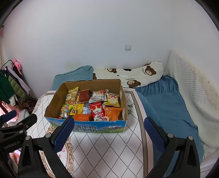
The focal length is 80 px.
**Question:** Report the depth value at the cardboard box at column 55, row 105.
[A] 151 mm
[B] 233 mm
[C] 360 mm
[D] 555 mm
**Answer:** C

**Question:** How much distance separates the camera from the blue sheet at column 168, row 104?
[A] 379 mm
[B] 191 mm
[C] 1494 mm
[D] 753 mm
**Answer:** D

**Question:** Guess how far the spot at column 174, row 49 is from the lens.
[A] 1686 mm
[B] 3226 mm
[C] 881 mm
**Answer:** C

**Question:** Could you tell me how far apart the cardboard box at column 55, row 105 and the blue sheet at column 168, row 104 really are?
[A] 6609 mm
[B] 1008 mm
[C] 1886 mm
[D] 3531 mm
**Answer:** B

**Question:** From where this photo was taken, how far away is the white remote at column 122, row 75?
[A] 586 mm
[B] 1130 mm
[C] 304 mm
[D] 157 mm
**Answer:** B

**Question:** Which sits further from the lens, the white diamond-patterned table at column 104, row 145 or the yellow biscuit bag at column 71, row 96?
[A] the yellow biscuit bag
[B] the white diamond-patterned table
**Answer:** A

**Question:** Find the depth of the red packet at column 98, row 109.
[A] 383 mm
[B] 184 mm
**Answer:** A

